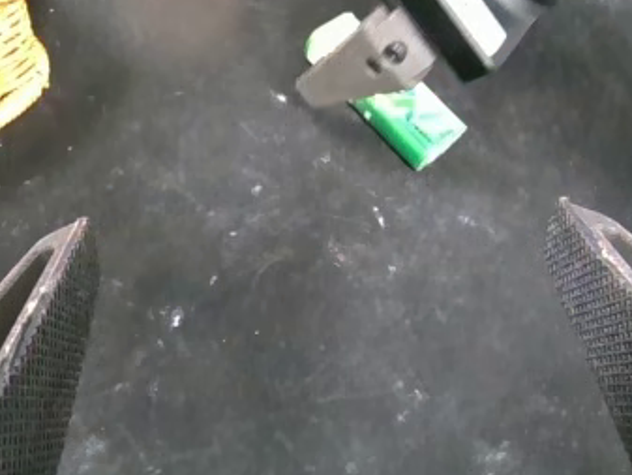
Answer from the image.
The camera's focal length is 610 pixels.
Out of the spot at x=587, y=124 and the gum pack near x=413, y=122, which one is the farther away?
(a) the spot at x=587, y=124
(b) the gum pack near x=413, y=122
a
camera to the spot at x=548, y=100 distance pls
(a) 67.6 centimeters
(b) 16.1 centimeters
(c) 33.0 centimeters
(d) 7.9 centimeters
c
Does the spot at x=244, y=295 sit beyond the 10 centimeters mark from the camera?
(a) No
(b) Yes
b
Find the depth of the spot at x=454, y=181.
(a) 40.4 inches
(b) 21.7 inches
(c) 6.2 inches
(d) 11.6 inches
d
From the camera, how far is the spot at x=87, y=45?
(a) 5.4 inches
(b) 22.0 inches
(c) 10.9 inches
c
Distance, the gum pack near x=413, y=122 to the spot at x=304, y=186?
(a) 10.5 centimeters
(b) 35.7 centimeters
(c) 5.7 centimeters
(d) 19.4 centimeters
c
